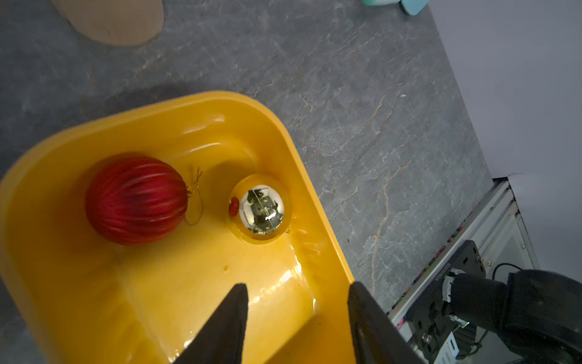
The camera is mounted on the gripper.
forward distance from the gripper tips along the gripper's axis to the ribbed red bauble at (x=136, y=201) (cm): 5
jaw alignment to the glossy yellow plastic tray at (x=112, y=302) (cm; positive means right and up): (-13, -5)
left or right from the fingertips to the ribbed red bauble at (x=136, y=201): left
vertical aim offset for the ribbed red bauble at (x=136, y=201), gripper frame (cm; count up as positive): 2
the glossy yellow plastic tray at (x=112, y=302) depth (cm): 15
